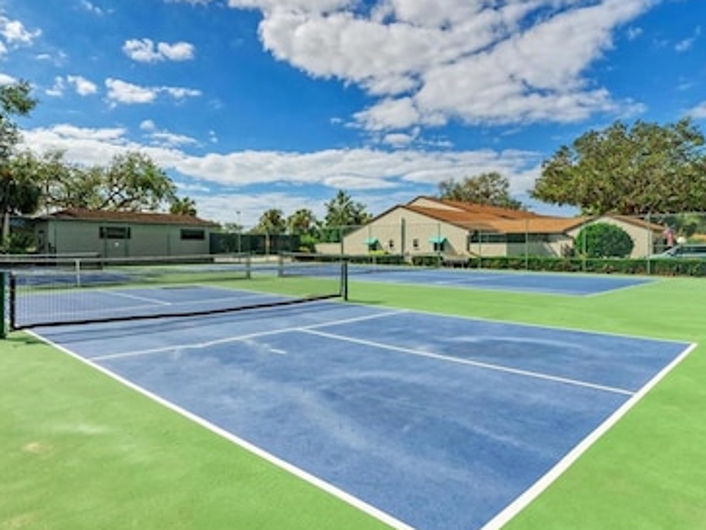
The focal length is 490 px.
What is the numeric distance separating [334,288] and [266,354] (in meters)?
9.96

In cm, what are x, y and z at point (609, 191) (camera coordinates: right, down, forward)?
(2431, -706, 4740)

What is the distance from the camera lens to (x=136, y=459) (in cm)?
389

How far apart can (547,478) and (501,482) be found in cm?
36

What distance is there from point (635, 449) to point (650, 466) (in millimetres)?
326

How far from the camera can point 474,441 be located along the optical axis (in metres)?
4.33

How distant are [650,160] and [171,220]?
4439cm

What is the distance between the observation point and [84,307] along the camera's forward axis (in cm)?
1242

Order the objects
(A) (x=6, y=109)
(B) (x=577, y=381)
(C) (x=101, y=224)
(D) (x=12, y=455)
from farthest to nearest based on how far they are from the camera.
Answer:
1. (C) (x=101, y=224)
2. (A) (x=6, y=109)
3. (B) (x=577, y=381)
4. (D) (x=12, y=455)

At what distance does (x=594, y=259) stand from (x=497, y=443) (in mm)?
27346

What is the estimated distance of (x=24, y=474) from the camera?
141 inches

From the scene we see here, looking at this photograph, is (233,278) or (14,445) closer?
(14,445)

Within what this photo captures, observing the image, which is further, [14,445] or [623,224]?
[623,224]

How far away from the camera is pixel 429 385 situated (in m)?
5.95

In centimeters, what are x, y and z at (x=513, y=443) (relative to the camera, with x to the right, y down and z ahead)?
(136, 152, 429)

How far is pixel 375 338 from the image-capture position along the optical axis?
28.6 feet

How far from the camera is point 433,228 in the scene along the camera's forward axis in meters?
42.2

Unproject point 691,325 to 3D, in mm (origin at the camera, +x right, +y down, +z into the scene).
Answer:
(7059, 1248, 10586)

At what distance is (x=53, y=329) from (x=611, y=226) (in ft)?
108

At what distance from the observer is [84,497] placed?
3.29m

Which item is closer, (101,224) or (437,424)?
(437,424)

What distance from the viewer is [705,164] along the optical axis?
46072 millimetres

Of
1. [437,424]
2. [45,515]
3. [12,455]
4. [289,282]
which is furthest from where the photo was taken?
[289,282]
